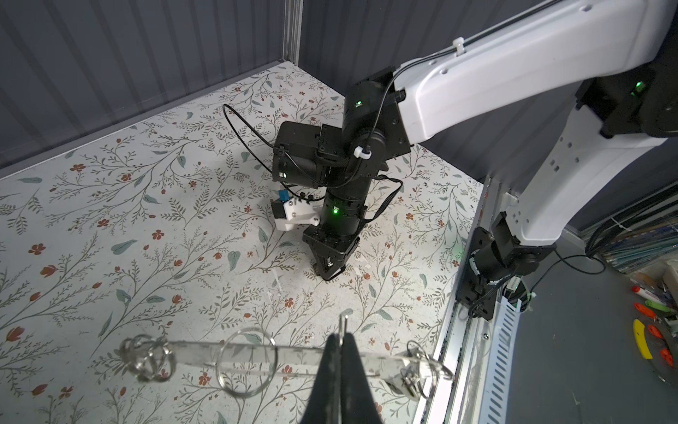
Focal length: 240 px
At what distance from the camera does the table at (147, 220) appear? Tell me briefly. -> Roughly 0.394 m from the viewpoint.
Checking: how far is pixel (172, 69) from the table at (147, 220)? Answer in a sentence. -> It's about 0.354 m.
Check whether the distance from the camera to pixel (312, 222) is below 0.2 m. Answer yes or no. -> no
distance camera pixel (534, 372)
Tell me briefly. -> About 0.410 m from the camera.
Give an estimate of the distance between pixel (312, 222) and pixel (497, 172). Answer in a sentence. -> It's about 0.589 m.
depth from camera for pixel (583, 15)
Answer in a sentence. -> I'd say 0.173 m.
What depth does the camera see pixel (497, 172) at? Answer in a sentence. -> Pixel (497, 172) sits about 0.669 m away.
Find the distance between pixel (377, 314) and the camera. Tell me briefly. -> Maybe 0.402 m.
